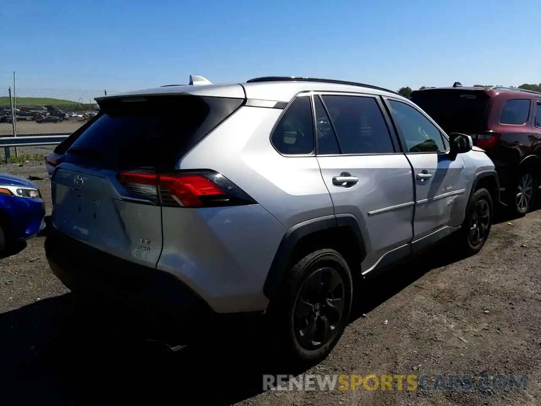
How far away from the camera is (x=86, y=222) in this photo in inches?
109

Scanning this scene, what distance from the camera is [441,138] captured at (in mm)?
4664

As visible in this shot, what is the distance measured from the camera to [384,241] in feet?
11.9

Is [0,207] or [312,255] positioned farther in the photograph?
[0,207]

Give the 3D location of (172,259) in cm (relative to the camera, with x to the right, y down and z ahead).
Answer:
(-51, 29, 242)

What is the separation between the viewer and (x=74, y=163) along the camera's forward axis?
2924 millimetres

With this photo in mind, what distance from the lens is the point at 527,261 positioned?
16.8 ft

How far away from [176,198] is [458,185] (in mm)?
3296

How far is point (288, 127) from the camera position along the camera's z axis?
297 cm

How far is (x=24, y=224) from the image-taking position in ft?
16.4

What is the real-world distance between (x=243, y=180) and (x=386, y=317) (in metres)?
2.00

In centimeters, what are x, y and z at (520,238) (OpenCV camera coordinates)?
(319, 46, 597)

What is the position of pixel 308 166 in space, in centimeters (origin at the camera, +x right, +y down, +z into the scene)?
(24, -23, 296)

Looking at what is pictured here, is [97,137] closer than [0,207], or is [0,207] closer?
[97,137]

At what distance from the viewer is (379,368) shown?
3100 mm

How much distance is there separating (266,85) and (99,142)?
1.11m

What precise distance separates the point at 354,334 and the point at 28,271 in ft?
10.7

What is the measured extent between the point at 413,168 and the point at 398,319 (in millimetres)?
1260

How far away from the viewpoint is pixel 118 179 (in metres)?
2.52

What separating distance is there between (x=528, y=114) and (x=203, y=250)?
6524 millimetres

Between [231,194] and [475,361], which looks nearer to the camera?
[231,194]

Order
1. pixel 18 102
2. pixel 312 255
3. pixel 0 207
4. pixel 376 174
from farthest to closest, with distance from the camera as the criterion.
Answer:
pixel 18 102
pixel 0 207
pixel 376 174
pixel 312 255

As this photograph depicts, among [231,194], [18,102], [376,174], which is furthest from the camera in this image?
[18,102]
